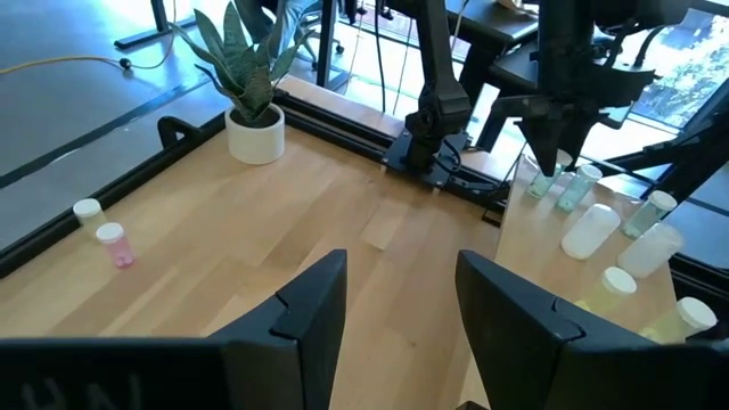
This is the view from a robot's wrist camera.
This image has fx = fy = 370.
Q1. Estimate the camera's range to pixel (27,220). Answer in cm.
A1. 148.0 centimeters

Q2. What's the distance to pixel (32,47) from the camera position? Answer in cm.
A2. 239.1 centimeters

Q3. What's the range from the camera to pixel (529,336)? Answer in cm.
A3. 6.9 centimeters

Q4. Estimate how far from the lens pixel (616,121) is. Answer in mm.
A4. 884 millimeters

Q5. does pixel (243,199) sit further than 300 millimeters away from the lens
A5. yes

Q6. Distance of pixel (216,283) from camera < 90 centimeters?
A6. yes

